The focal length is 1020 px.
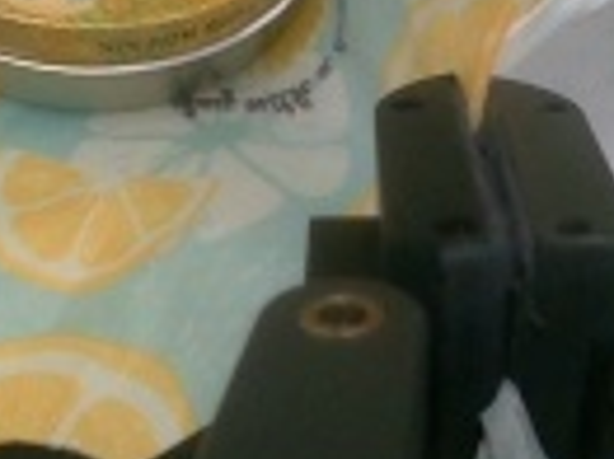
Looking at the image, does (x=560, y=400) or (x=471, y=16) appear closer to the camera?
(x=560, y=400)

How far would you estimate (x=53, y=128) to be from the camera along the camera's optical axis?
14.9cm

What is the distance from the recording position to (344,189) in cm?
14.8

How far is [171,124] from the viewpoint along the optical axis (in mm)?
151

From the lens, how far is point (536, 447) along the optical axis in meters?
0.086

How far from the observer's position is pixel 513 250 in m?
0.088

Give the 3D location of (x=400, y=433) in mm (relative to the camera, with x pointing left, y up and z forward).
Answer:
(-6, -14, 67)

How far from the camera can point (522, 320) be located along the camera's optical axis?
8.7cm

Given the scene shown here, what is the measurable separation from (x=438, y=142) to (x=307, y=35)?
60 millimetres

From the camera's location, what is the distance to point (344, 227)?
0.323 feet

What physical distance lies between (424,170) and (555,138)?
0.015 metres

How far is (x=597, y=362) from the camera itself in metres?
0.085

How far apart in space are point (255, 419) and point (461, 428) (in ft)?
0.081

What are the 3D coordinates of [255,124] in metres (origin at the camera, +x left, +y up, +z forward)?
(0.007, 0.015, 0.150)

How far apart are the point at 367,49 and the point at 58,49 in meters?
0.047

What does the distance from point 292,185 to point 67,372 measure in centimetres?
4.1

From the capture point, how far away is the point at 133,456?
0.124 metres

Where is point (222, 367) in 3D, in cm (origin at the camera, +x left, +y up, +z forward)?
(1.0, -1.8, 13.2)
